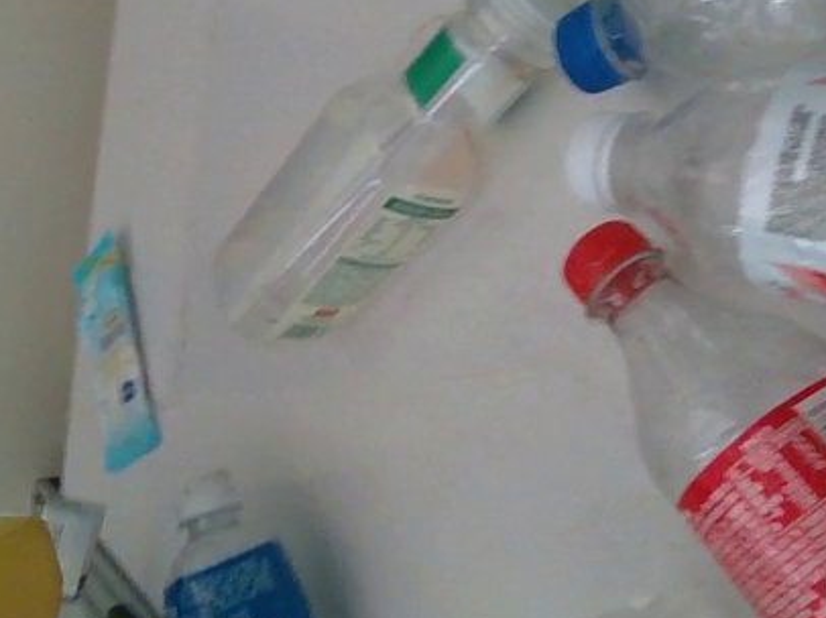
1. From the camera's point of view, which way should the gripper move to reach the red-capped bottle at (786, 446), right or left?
right
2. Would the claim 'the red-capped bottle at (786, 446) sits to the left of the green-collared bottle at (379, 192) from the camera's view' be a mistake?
yes
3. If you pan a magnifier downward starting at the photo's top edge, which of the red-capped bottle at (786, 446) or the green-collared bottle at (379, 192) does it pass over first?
the green-collared bottle
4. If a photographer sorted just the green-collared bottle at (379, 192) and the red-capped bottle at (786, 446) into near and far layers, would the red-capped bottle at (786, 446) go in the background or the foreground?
the foreground
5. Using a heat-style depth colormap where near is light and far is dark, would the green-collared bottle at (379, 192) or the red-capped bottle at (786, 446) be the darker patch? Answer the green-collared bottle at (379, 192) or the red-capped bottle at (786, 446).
the green-collared bottle
